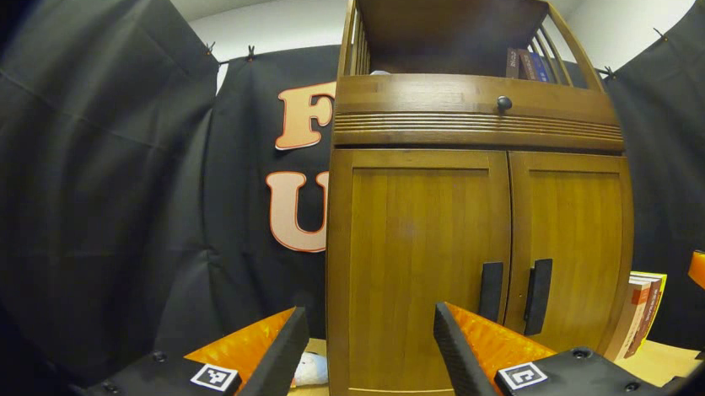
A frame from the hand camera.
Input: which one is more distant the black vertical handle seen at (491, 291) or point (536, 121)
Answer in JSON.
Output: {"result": "point (536, 121)"}
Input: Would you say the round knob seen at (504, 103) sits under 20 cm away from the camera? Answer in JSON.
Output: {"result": false}
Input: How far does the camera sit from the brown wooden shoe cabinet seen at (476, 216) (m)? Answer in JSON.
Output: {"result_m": 0.364}
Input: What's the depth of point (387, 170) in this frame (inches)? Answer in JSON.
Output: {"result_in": 15.5}
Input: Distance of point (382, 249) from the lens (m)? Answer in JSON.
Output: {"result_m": 0.380}
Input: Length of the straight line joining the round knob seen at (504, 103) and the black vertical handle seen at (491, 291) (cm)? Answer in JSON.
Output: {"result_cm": 33.0}
